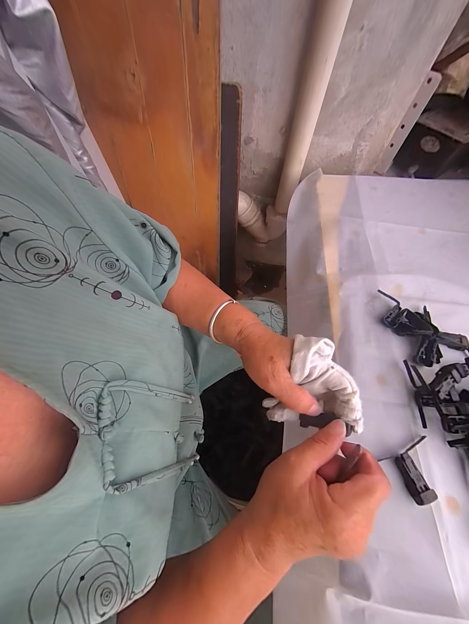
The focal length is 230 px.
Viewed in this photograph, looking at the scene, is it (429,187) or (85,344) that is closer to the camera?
(85,344)

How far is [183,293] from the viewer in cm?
29.4

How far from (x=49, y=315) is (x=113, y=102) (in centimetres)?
55.9

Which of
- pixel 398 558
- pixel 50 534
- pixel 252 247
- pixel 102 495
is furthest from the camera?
pixel 252 247

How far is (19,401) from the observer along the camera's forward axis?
0.146 metres

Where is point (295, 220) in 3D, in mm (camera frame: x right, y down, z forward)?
(130, -194, 480)

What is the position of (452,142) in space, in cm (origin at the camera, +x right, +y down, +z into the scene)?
(49.9, -38.8, 51.9)

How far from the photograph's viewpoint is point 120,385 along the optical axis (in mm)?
199

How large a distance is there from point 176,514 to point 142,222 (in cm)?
40.3

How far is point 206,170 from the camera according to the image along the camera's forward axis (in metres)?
0.551

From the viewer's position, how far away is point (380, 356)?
32.8 cm

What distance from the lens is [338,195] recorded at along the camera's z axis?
494 millimetres

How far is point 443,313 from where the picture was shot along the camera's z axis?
36.7 cm

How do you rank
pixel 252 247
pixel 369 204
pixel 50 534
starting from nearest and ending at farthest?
1. pixel 50 534
2. pixel 369 204
3. pixel 252 247

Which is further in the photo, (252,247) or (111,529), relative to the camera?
(252,247)

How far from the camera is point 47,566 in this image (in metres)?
0.139

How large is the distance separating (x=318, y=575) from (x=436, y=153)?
82.3 cm

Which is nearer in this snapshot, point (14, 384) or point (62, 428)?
point (14, 384)

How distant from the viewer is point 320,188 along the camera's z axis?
1.684 feet

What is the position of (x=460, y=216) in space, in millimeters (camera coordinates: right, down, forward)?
(469, -200, 472)

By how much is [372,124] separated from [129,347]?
0.658 metres

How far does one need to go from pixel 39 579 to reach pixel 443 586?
0.340 m

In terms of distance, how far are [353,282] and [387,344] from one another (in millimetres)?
113
